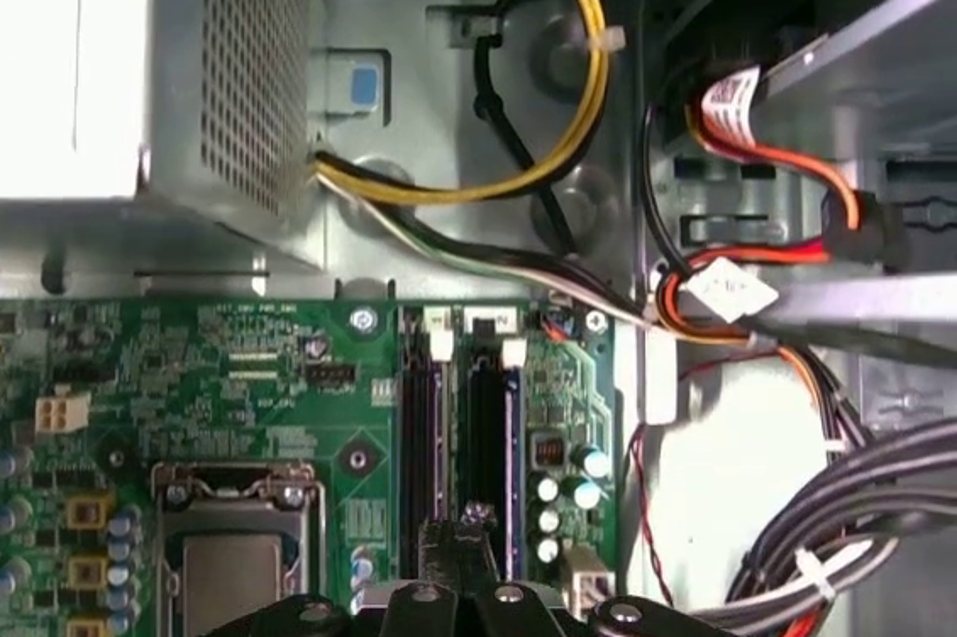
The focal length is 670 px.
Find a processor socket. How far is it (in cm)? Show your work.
Pixel: (232, 558)
Endpoints: (156, 556), (323, 549)
Size in pixels = sqrt((323 - 156)^2 + (556 - 549)^2) = 167 px
Real size: about 5.1 cm
Depth = focal length * real size / size in pixels = 670 * 5.1 / 167 = 20.5 cm
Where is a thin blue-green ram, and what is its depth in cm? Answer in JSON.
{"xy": [514, 446], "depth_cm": 18.7}
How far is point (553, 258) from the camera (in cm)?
20.8
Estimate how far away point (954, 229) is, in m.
0.22
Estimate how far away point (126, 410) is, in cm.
20.9
